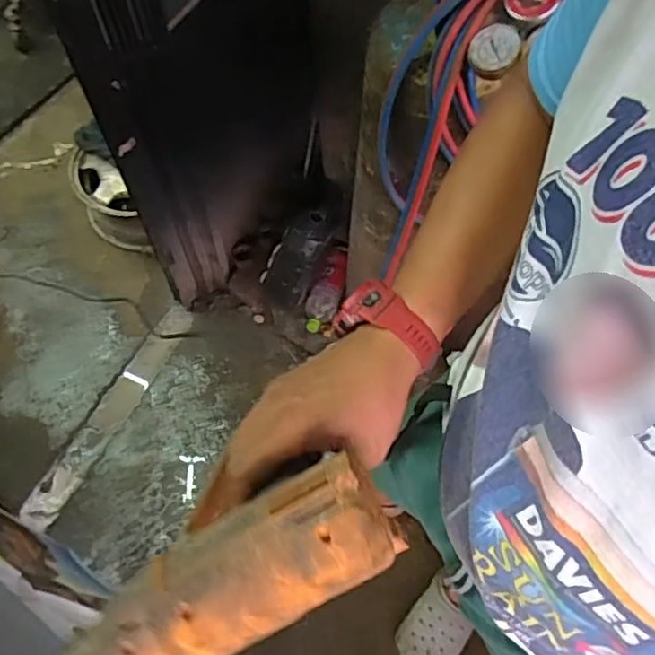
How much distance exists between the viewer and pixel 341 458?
366mm

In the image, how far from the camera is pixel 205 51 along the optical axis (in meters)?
1.238

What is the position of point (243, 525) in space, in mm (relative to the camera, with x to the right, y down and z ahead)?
(-51, 118, 370)

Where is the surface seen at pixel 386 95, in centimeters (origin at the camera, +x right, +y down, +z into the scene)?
(8.9, -35.7, 94.5)

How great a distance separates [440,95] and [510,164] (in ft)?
1.633

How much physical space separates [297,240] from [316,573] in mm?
1157

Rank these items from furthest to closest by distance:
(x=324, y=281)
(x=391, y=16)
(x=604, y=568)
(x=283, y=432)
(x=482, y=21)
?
(x=324, y=281), (x=391, y=16), (x=482, y=21), (x=283, y=432), (x=604, y=568)

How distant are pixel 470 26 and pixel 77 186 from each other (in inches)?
47.21

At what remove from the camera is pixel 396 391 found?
42.5cm

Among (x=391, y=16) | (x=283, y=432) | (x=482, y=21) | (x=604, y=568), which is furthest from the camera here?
(x=391, y=16)

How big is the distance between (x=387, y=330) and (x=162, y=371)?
125.2 centimetres

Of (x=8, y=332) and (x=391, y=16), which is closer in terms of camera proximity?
(x=391, y=16)

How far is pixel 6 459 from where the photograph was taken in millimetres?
1463

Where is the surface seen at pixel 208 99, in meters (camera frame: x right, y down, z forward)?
(-0.273, -0.521, 1.384)

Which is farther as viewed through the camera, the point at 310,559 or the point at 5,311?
the point at 5,311

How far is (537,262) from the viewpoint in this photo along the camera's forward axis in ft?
1.091

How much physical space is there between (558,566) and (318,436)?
161 mm

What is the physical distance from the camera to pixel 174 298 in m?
1.682

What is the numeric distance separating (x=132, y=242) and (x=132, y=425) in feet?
1.749

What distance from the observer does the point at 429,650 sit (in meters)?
1.273

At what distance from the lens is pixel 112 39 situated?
0.978 meters

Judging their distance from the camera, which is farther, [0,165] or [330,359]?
[0,165]

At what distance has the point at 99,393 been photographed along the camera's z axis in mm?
1565
